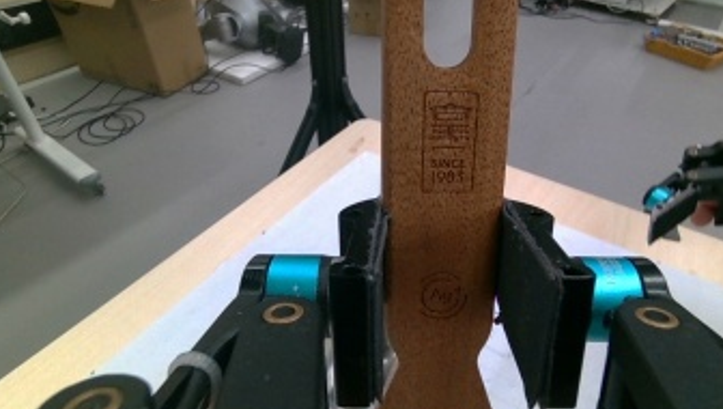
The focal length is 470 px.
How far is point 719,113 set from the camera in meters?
2.005

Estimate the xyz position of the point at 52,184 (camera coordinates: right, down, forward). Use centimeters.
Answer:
(-104.1, -6.8, 165.6)

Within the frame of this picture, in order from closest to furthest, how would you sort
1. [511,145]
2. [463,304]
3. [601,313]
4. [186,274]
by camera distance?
[601,313] < [463,304] < [186,274] < [511,145]

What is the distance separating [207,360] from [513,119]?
2067mm

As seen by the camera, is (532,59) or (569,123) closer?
(569,123)

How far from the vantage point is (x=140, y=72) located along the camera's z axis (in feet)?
6.925

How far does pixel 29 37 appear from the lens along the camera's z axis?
7.209ft

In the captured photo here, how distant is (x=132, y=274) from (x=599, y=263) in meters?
1.423

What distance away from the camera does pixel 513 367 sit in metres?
0.388

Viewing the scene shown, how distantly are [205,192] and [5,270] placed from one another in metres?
0.571

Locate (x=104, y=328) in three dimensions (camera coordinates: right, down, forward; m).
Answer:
(-0.232, 0.112, 0.436)

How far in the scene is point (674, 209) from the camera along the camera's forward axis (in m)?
0.265

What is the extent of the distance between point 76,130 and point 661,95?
8.443ft

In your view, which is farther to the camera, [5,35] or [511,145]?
[5,35]

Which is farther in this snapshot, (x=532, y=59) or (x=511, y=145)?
(x=532, y=59)

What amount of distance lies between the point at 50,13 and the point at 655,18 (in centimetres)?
339.9

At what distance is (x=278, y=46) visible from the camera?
2317 mm

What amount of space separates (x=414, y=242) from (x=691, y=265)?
539mm

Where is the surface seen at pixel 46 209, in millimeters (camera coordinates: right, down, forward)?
(-995, 18, 1550)

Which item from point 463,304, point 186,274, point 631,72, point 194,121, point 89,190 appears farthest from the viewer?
point 631,72

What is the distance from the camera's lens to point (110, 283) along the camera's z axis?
1.299m

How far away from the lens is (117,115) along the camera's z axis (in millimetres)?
2018

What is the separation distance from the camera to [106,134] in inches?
74.76
